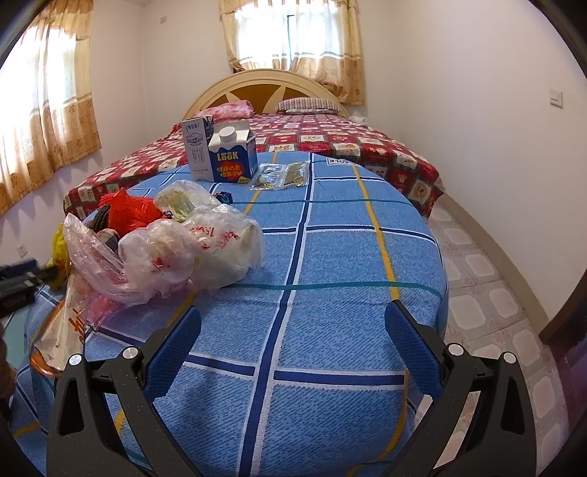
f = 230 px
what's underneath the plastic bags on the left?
they're lying on a blue cloth with stripes.

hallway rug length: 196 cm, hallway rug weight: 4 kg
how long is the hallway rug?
196 cm

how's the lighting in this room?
bright, with daylight from the windows

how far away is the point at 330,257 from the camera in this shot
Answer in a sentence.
In camera coordinates, the point at 330,257 has a depth of 20.0 centimetres.

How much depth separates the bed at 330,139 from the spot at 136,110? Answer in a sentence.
From the viewpoint, the spot at 136,110 is farther than the bed at 330,139 by approximately 131.9 centimetres.

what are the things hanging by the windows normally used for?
curtains are used to block out light and give some privacy.

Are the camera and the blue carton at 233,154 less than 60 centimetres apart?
yes

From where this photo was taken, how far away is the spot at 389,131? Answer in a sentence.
As far as I can tell, the spot at 389,131 is 229.5 centimetres from the camera.

